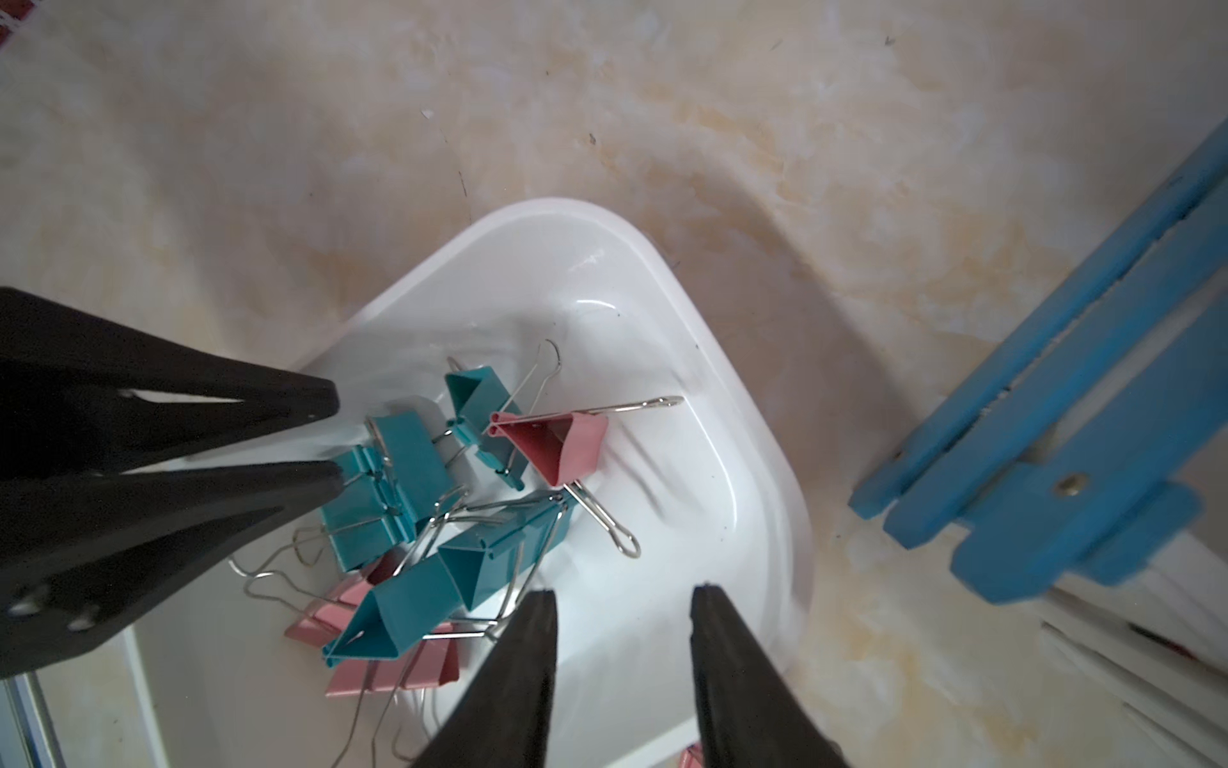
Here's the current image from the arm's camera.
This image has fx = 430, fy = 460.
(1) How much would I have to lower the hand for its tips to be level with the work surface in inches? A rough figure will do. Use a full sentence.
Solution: The tool tip's height over the work surface is 4 in.
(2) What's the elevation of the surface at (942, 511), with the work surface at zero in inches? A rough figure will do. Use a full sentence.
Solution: Measured up from the work surface, the surface at (942, 511) is at 2 in.
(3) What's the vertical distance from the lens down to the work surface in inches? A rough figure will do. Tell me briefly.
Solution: The camera is 8 in above the work surface.
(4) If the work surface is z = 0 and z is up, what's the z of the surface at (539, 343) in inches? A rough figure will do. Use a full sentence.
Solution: Measured up from the work surface, the surface at (539, 343) is at 0 in.
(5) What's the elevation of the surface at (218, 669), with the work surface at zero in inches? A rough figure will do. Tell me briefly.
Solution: The surface at (218, 669) is 2 in above the work surface.
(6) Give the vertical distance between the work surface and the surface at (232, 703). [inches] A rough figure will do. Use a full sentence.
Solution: Relative to the work surface, the height of the surface at (232, 703) is 2 in.
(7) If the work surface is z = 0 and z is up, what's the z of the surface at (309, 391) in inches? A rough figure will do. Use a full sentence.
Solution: Measured up from the work surface, the surface at (309, 391) is at 3 in.
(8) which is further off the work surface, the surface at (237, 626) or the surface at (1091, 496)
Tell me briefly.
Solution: The one that's higher is the surface at (1091, 496).
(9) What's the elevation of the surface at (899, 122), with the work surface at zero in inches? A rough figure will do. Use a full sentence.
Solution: Measured up from the work surface, the surface at (899, 122) is at 0 in.
